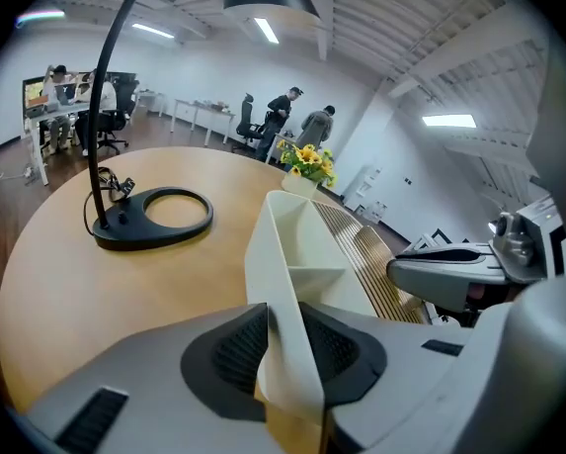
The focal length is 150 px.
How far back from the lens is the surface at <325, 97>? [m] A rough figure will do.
2.64 meters
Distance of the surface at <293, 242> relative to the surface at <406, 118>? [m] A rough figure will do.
4.36 meters
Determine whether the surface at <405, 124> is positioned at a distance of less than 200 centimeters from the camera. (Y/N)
N
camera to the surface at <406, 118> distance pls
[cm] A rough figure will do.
235 centimeters
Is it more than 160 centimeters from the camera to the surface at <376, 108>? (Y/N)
Y
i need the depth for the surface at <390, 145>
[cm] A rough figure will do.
279 centimeters
